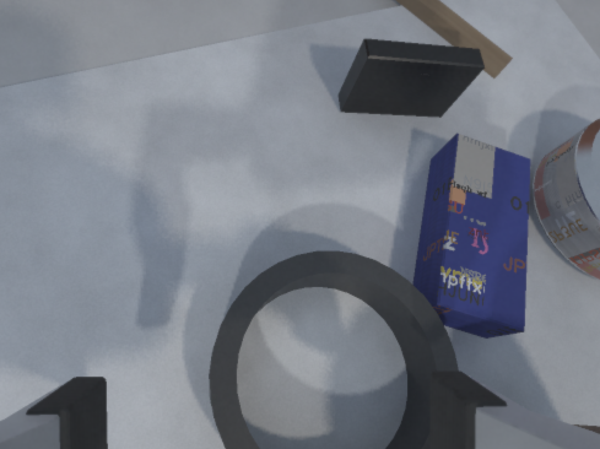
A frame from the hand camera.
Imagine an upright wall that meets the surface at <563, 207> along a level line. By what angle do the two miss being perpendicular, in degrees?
90
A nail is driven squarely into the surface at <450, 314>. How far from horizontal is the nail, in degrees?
2
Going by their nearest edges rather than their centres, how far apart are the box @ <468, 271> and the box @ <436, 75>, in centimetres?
2.7
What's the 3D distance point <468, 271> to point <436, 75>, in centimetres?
9.6
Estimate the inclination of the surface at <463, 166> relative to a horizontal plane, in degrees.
0
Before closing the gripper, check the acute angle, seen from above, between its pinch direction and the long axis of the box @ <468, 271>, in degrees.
74
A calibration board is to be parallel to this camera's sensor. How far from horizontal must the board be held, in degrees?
26
